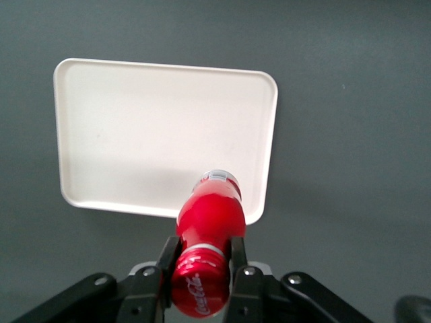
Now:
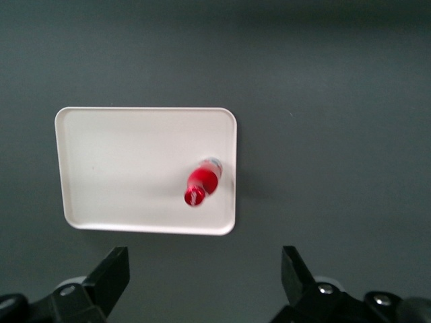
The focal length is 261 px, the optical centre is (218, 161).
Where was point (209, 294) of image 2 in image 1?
hidden
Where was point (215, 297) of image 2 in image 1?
hidden
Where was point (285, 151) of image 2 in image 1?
[332, 131]
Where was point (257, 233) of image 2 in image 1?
[287, 225]
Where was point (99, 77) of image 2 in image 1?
[112, 22]
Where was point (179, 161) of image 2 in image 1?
[203, 134]
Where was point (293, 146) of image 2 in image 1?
[343, 125]
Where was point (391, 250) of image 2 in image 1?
out of view
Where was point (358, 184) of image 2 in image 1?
[414, 177]
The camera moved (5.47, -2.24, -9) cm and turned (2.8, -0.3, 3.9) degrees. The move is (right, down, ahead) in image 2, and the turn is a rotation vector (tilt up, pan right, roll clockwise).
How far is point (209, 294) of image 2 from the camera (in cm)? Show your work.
Match in image 1: hidden, so can't triangulate
Depth by eye ≈ 59.5 cm
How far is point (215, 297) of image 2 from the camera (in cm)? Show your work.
Match in image 1: hidden, so can't triangulate
Depth by eye ≈ 59.6 cm
